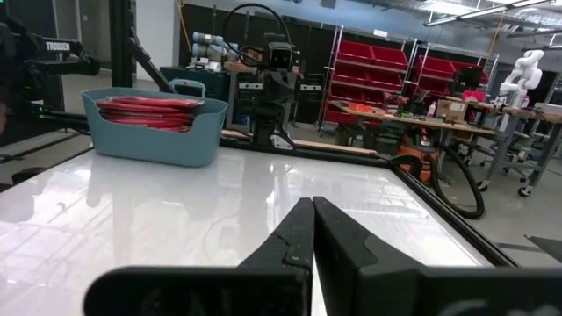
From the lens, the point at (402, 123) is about 10 ft away.
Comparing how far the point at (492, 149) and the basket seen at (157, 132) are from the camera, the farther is the point at (492, 149).
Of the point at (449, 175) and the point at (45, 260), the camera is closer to the point at (45, 260).
